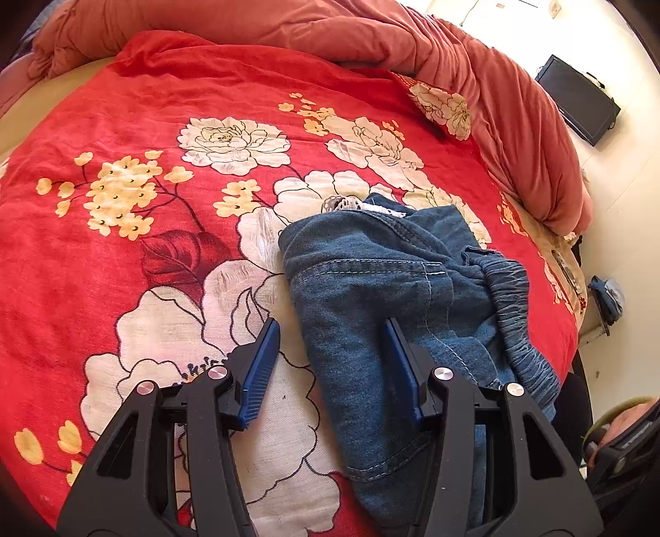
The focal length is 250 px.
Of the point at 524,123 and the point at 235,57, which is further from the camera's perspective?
the point at 524,123

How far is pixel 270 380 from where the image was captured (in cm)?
10.1

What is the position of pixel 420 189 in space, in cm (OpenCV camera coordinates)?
(11.0, -9.0, 28.3)

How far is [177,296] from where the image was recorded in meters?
0.109

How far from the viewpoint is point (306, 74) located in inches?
13.74

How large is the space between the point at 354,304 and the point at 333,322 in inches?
0.50

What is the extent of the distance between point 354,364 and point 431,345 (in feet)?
0.128

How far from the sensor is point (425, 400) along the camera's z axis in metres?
0.067

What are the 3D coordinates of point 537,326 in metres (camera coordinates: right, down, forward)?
(0.248, 0.075, 0.221)

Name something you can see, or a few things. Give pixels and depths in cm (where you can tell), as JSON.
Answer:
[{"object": "dark monitor", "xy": [578, 99]}, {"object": "salmon-pink quilt", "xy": [516, 124], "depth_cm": 42.6}, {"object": "red floral bed cover", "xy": [144, 256], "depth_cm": 11.4}]

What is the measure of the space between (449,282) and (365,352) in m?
0.058

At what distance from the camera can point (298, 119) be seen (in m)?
0.273

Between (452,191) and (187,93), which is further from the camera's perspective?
(452,191)

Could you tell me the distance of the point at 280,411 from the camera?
0.304 feet

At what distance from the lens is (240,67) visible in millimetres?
290

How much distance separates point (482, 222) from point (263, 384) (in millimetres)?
355

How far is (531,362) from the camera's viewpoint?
105 millimetres

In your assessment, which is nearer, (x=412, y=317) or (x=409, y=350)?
(x=409, y=350)
